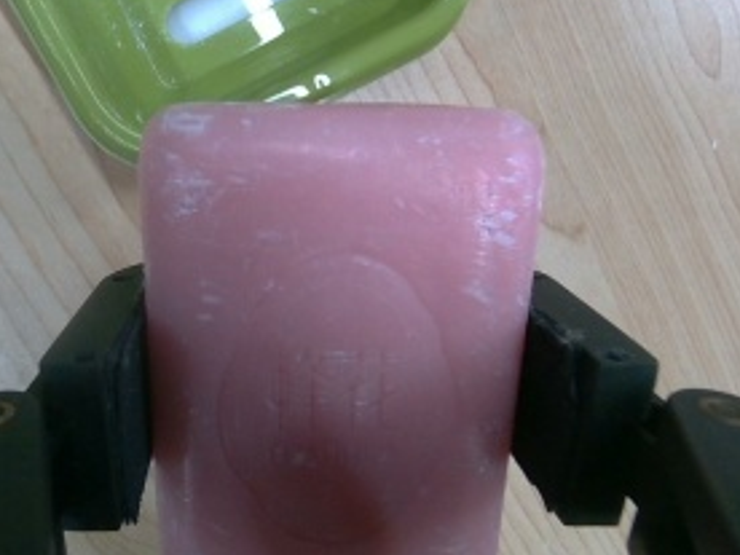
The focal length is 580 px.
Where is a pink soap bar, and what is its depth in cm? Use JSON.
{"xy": [341, 215], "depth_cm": 6.9}
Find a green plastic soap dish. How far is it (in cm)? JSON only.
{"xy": [156, 36], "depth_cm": 14.4}
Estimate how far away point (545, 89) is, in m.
0.166
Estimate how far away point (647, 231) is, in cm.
18.0
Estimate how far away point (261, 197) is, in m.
0.069
